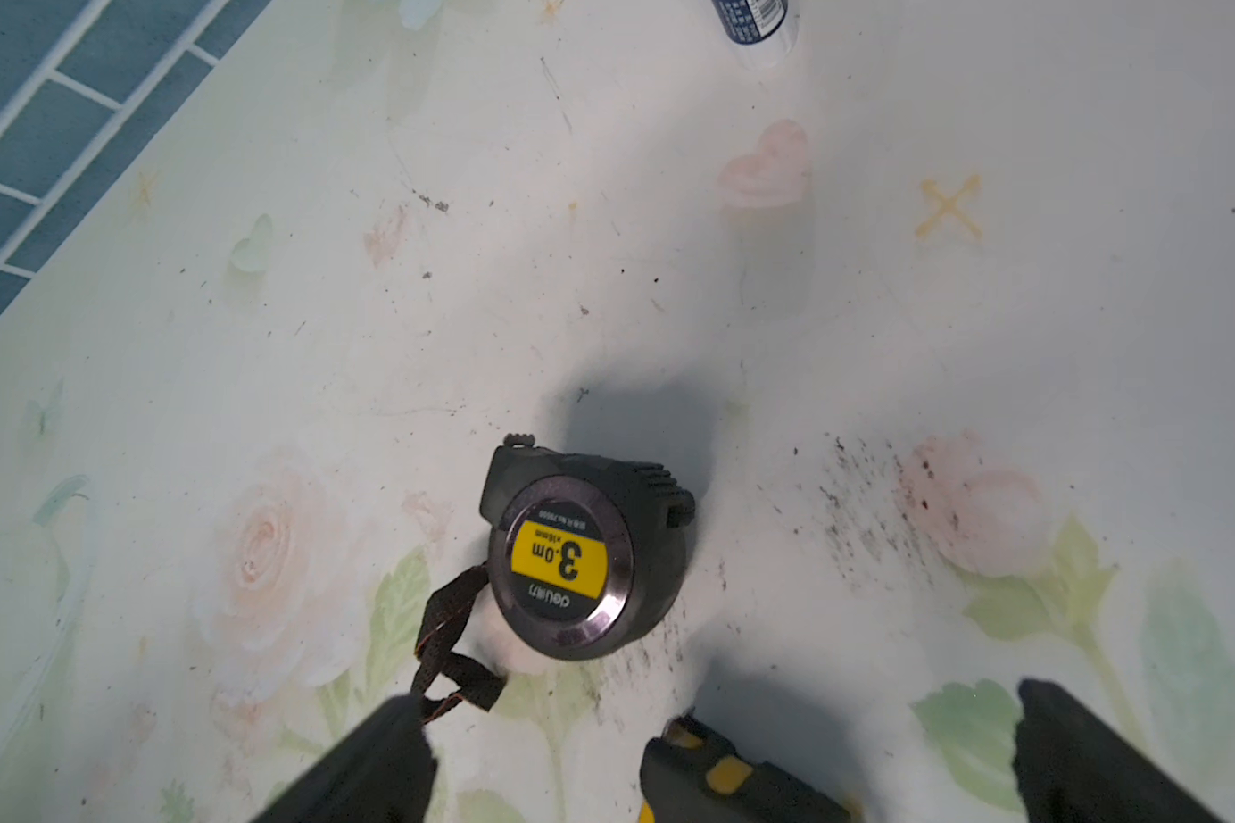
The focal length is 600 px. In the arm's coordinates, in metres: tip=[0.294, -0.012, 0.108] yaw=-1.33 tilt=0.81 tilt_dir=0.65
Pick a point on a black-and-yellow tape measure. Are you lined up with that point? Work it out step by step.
Black-and-yellow tape measure: at (733, 818)
Where the gripper would land if it went straight down: (835, 633)
Error right in the image ≈ -0.022 m
Error up in the image ≈ -0.038 m
Image right, in the arm's axes = (cos(yaw), sin(yaw)) = (cos(-1.33), sin(-1.33)) = (0.238, -0.971)
Image up, in the arm's axes = (-sin(yaw), cos(yaw)) = (0.971, 0.238)
Move = error right × image right + error up × image up = -0.022 × (0.238, -0.971) + (-0.038) × (0.971, 0.238) = (-0.042, 0.012) m
New position = tip + move = (0.294, -0.012) + (-0.042, 0.012) = (0.252, 0.000) m
Distance to move = √((-0.042)² + 0.012²) = 0.044 m
Lined up (within 0.02 m)? 0.044 ≥ 0.02, so no
